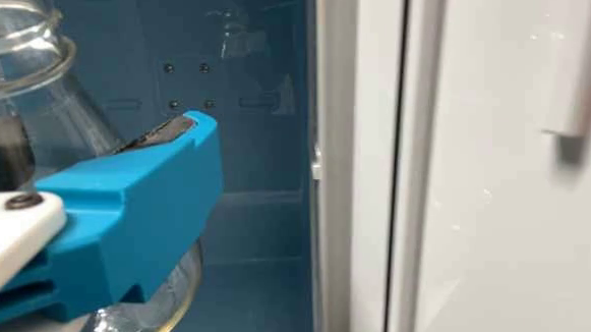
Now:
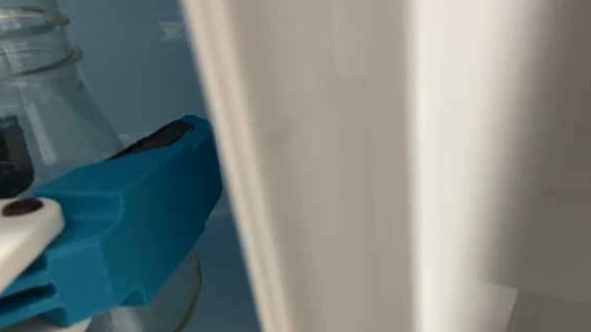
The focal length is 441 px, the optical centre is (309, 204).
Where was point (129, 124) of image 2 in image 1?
[212, 213]
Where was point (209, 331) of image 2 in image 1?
out of view
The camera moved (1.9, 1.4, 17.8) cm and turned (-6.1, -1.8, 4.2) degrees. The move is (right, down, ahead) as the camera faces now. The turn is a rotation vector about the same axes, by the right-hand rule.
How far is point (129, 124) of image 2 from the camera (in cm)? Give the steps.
Match in image 1: (212, 213)
Lens distortion: small
Corrected for the turn = (212, 213) rotated by (6.1, 1.8, -4.2) degrees = (225, 173)
Disparity in x = 225 − 129 = 96 px
Pixels from centre = 225 − 309 = -84 px
Depth = (focal length × move right − pixels from centre × move ahead) / disparity = (441 × 1.9 − (-84) × 17.8) / 96 = (837.9 − (-1495.2)) / 96 = 2333.1 / 96 = 24.3 cm
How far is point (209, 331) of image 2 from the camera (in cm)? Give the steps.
Match in image 1: out of view, so can't triangulate
Estimated depth ≈ 17.8 cm
